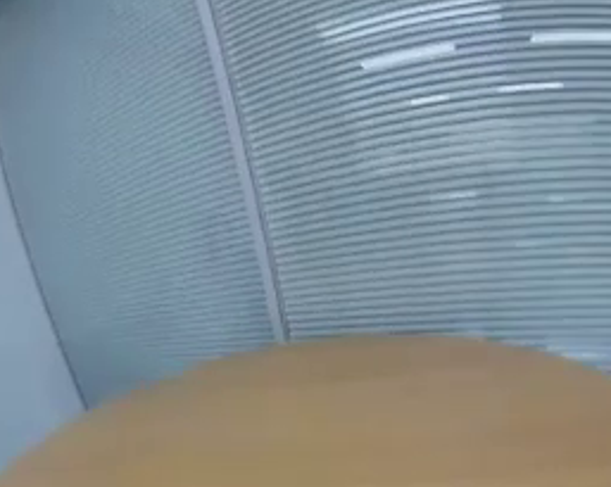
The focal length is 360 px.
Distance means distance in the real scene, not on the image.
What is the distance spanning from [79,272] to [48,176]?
382 millimetres

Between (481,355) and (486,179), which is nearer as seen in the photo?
(481,355)

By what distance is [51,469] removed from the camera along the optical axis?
383 millimetres

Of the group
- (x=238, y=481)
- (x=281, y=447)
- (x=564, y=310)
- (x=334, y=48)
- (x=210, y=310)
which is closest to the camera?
(x=238, y=481)

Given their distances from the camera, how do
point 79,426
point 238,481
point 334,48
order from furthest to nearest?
point 334,48
point 79,426
point 238,481

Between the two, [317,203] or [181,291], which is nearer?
[317,203]

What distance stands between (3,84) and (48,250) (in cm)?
74.2

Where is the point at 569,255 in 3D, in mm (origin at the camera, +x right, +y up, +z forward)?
(578, 11, 736)

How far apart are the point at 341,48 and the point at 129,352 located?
3.815 ft

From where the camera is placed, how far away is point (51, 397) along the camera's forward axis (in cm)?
124.5

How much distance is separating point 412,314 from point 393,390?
37.1 cm

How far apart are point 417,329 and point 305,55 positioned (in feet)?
2.283

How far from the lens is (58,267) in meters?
1.262

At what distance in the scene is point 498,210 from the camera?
0.780 m

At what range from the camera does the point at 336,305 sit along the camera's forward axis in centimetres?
92.2

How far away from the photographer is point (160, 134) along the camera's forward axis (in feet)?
3.362

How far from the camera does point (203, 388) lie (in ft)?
2.061

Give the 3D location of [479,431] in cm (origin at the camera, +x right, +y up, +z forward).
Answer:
(22.0, -21.2, 37.9)

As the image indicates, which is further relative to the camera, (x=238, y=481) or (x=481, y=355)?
(x=481, y=355)

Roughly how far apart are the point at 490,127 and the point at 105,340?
1388 mm

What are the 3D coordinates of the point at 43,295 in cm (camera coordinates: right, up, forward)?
(-112.6, -15.5, 133.1)

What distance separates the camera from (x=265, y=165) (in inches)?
36.93

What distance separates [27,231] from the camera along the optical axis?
1303mm
